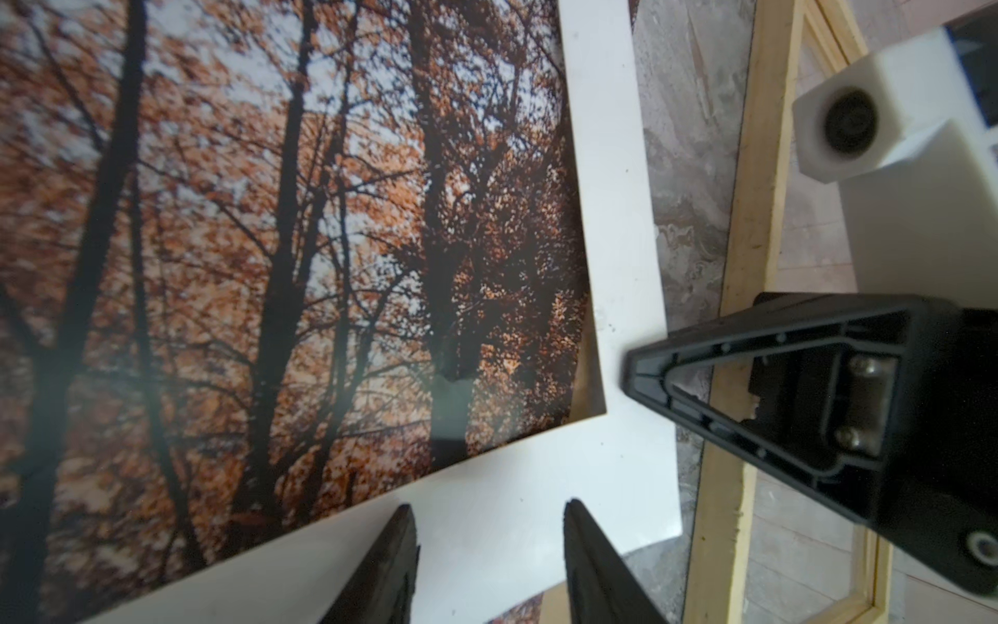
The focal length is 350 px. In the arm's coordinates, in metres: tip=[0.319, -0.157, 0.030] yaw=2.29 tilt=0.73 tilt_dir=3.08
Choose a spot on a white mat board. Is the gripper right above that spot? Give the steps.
White mat board: pixel (490, 505)
Where the gripper would land: (460, 500)
Offset right in the picture ≈ 0.011 m
Offset up in the picture ≈ -0.004 m
Picture right, in the arm's axes = (cos(yaw), sin(yaw)) = (cos(2.29), sin(2.29)) = (-0.659, 0.752)
Picture up, in the arm's axes = (-sin(yaw), cos(yaw)) = (-0.752, -0.659)
Move = offset right × picture right + offset up × picture up = 0.011 × (-0.659, 0.752) + (-0.004) × (-0.752, -0.659) = (-0.004, 0.011) m
Target = tip + move = (0.319, -0.157) + (-0.004, 0.011) = (0.315, -0.146) m
Distance to move = √((-0.004)² + 0.011²) = 0.012 m
Lined up (within 0.02 m)? 0.012 < 0.02, so yes
